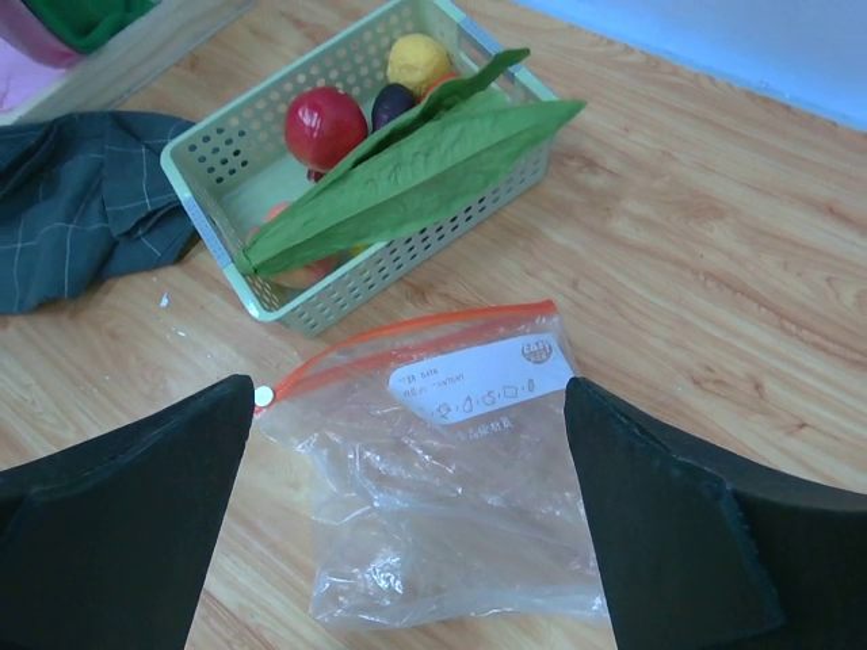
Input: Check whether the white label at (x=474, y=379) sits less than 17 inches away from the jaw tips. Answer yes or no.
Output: yes
